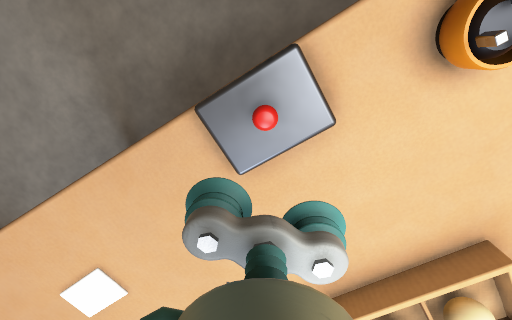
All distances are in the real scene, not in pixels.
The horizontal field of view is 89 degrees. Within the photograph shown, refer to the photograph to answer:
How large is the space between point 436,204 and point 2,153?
176.4 cm

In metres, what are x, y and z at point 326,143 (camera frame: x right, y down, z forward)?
(0.106, -0.025, 0.394)

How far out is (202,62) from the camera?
43.10 inches

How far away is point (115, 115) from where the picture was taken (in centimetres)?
119.5

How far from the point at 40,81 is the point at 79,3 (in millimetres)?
388

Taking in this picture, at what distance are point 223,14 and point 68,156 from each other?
99.4 cm

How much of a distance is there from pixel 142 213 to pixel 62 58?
104.4 centimetres

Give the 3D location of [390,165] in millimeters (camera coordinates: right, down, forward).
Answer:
(206, 8, 403)

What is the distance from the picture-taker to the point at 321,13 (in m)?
1.011

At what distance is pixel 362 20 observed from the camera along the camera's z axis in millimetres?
331

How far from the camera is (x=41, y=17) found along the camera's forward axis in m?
1.054

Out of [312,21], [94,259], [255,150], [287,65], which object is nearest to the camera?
[287,65]

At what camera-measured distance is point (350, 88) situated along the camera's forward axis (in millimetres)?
363

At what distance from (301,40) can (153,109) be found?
0.984m

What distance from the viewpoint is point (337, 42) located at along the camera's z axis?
342 millimetres

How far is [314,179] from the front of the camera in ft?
1.367

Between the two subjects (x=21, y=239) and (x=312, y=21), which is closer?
(x=21, y=239)

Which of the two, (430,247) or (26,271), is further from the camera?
(26,271)

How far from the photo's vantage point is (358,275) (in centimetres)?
48.7

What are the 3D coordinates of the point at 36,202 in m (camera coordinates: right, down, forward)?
(-1.160, 0.225, 1.389)

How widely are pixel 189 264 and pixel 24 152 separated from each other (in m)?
1.299

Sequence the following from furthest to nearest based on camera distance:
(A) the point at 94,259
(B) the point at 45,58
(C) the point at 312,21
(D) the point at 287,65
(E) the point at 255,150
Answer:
(B) the point at 45,58
(C) the point at 312,21
(A) the point at 94,259
(E) the point at 255,150
(D) the point at 287,65

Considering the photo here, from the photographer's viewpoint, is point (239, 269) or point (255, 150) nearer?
point (255, 150)
